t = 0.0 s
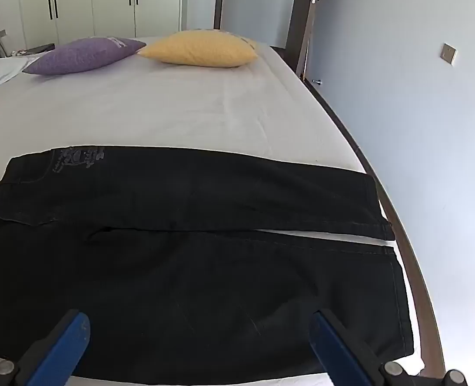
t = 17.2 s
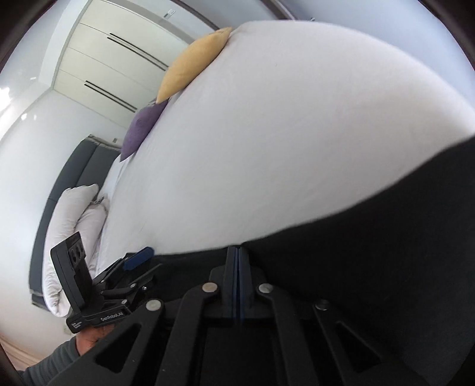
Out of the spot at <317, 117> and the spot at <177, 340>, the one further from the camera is the spot at <317, 117>.
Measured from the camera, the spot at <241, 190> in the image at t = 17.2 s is 19.8 cm away.
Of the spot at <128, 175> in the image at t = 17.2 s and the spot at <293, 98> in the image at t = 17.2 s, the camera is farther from the spot at <128, 175> in the image at t = 17.2 s.
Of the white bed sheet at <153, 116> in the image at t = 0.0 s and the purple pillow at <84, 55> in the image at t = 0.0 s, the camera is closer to the white bed sheet.
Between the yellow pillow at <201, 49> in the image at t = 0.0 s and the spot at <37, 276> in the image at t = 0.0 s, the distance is 89.0 cm.
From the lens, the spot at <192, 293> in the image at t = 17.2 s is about 7.2 cm away.
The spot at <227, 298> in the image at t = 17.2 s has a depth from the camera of 7.3 cm.
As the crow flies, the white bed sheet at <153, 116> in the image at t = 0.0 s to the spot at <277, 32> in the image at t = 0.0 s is 390.1 cm.
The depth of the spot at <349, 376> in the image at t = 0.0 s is 7.4 cm.
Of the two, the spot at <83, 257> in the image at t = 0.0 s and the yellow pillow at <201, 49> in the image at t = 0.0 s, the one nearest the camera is the spot at <83, 257> in the image at t = 0.0 s.
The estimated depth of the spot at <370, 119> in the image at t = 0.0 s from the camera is 165.4 cm.
